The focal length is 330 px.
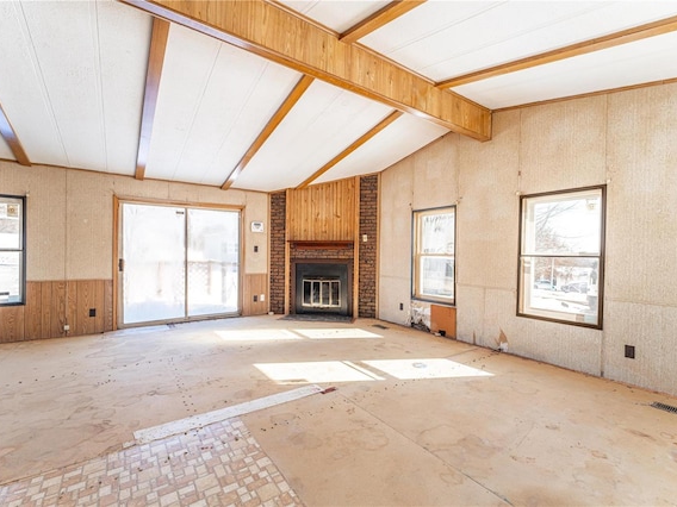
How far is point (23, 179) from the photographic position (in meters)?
4.74

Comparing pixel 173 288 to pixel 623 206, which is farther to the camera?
pixel 173 288

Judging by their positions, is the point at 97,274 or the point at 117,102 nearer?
the point at 117,102

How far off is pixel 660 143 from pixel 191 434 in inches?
190

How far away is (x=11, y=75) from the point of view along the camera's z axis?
2.90 metres

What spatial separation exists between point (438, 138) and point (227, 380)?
177 inches

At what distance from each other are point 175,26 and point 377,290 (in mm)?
4955

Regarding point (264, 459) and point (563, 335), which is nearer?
point (264, 459)

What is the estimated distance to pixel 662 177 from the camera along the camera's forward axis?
311 centimetres

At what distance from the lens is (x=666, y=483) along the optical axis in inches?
74.6

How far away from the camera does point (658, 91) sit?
10.3 ft

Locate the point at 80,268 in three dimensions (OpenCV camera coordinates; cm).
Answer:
(-388, 23, 509)

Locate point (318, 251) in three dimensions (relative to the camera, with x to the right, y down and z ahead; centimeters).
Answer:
(-38, -3, 655)

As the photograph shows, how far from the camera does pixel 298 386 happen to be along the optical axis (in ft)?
10.7

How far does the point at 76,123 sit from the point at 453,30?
3.97 meters

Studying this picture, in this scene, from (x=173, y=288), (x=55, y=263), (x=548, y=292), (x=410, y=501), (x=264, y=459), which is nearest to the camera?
(x=410, y=501)

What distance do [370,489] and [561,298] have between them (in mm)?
3303

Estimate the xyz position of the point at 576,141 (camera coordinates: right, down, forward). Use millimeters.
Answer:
(2667, -1261, 3668)

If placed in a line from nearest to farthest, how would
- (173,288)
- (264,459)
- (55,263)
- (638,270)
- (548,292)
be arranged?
(264,459) < (638,270) < (548,292) < (55,263) < (173,288)

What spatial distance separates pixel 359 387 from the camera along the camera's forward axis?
3240 millimetres

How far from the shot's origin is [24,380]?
3.37 meters

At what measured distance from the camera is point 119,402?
2.91 meters

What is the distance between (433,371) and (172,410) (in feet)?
8.47
